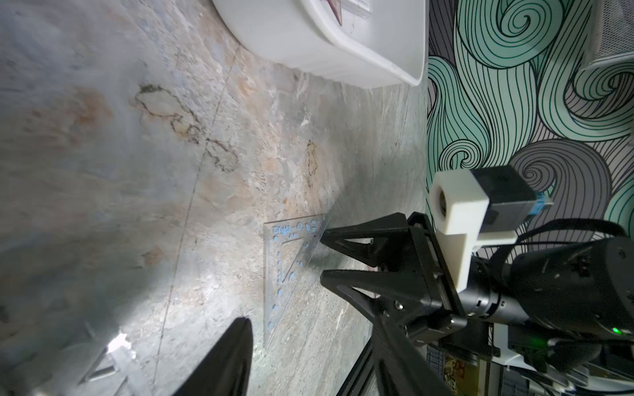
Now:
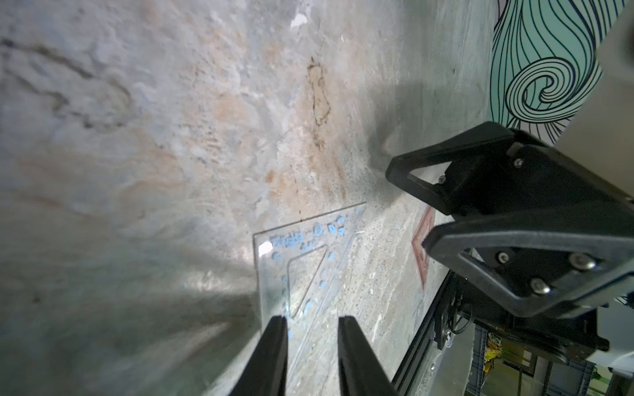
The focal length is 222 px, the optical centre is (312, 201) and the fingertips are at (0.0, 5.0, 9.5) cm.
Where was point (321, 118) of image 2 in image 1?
[312, 171]
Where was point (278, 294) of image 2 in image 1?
[275, 262]
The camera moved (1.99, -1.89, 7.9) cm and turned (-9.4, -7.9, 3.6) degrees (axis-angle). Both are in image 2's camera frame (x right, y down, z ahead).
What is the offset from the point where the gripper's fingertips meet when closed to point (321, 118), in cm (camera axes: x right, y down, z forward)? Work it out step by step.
In image 1: (312, 171)
Lens distortion: small
Corrected for the turn = (312, 171) rotated by (9.4, 7.9, -3.6) degrees = (340, 131)
Shift in x = 340 − 321 = 19 px
Pixels from centre = 340 − 312 = 28 px
Depth = (focal length × move right − pixels from centre × move ahead) ÷ shift = (222 × 1.99 − 28 × 7.9) ÷ 19 = (441.78 − 221.2) ÷ 19 = 220.58 ÷ 19 = 11.6 cm
Right of the camera ≈ 0.4 cm
Down from the camera ≈ -4.1 cm
From the fingertips = (right, down, depth) − fingertips = (0.4, -4.1, 11.6) − (0.0, 5.0, 9.5) = (0.4, -9.1, 2.1) cm
Would the fingertips close on that exact spot? no
